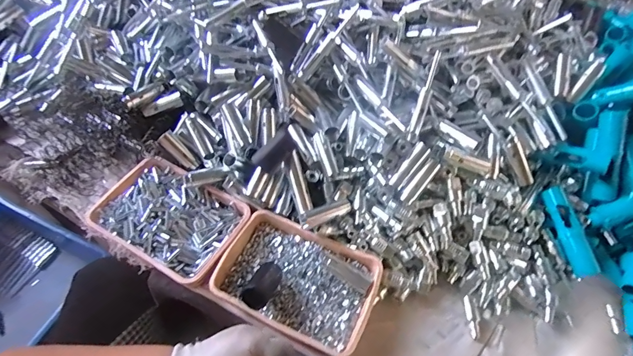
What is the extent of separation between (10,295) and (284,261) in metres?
0.695

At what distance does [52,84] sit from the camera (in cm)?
68.6

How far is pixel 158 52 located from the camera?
2.060 ft

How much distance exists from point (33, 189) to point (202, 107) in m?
0.289

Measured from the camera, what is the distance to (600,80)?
59.5cm

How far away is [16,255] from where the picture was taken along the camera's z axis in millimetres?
841

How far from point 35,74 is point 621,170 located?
0.989 meters

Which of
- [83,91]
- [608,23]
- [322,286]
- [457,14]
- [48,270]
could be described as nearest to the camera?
[322,286]

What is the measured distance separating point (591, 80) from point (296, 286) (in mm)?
528

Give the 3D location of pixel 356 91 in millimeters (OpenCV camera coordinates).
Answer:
(62, -134, 582)

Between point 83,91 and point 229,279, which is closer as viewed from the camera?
point 229,279

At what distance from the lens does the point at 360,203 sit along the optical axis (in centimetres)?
53.0

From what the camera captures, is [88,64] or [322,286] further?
[88,64]

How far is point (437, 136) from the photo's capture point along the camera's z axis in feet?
1.794

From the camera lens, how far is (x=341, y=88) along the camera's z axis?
584mm

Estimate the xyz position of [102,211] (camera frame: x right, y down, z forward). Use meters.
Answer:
(-0.304, 0.047, 0.528)

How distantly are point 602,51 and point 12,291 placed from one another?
1.271 metres

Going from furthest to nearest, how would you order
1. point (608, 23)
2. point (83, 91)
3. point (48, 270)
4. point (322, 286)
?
point (48, 270) > point (608, 23) > point (83, 91) > point (322, 286)

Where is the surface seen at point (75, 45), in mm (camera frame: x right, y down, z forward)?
(-442, -242, 683)

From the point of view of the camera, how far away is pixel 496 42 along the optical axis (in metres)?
0.558

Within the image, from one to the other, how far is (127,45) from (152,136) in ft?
0.668

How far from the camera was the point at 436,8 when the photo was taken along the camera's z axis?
1.768ft

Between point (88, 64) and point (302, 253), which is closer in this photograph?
point (302, 253)
